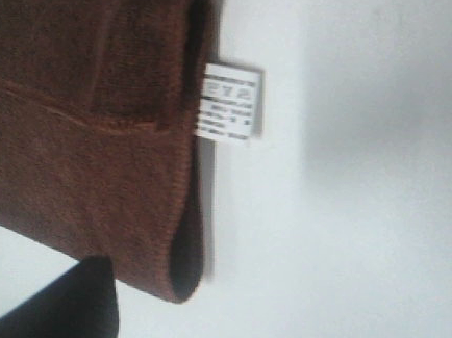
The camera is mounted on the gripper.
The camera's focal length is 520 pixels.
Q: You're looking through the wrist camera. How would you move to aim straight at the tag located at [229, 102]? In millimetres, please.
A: left: 18 mm, then up: 24 mm
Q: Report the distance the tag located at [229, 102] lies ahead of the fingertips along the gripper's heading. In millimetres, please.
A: roughly 75 mm
